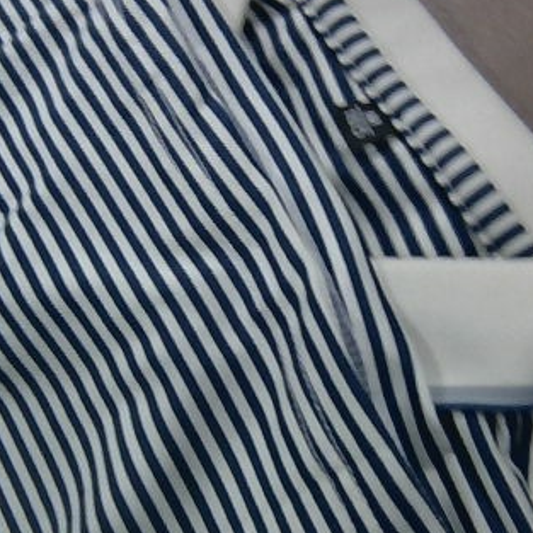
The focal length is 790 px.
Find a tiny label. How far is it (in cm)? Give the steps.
Position in the image: (361, 125)
Opposite edges: (342, 130), (382, 114)
Apparent span = √((382 - 342)² + (130 - 114)²) = 43 px
Real span ≈ 1.2 cm
Distance from the camera = focal length × real span / apparent span = 790 × 1.2 / 43 = 22.0 cm
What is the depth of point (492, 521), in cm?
19.0
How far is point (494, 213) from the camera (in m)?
0.207
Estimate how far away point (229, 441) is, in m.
0.213
